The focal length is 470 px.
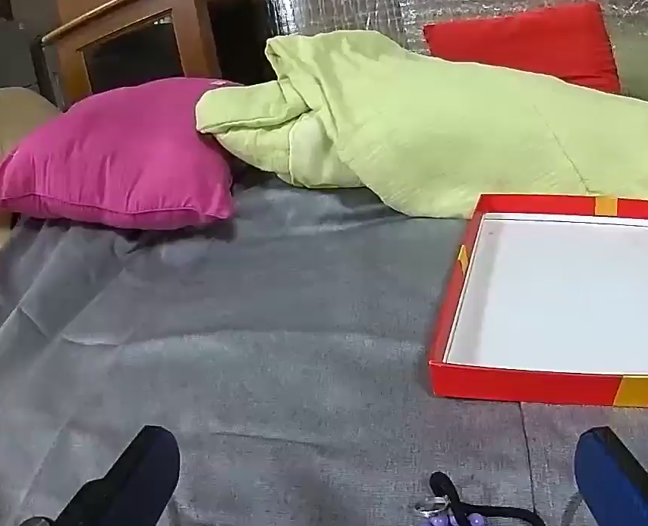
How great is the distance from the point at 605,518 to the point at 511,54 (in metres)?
1.00

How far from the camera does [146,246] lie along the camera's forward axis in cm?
64.1

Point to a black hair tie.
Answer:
(489, 524)

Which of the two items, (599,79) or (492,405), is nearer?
(492,405)

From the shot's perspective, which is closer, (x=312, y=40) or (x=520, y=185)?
(x=520, y=185)

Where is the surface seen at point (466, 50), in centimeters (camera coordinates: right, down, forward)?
(30.0, -47.4, 91.6)

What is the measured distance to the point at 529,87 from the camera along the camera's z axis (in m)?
0.48

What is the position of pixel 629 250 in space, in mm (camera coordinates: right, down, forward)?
(293, -17, 381)

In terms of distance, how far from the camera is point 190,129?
59.7cm

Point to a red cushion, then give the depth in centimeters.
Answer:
(526, 42), 85.6 centimeters

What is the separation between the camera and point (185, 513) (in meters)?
0.25

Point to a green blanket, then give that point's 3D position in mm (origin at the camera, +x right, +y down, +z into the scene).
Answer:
(489, 141), at (179, -137, 479)

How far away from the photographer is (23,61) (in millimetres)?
3007

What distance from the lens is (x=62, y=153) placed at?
55.2 cm

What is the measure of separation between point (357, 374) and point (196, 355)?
0.483ft

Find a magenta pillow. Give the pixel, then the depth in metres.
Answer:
[117,160], 0.575 metres

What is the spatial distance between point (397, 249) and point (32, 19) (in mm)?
3986

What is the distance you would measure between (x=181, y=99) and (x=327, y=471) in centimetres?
57.6

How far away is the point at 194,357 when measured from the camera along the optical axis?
386 millimetres

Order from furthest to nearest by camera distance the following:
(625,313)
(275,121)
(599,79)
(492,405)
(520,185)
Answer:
(599,79), (275,121), (520,185), (625,313), (492,405)

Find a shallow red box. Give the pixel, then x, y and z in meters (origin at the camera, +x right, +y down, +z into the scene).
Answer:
(618, 387), at (0.177, 0.074, 0.234)

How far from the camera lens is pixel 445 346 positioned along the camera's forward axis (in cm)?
31.5
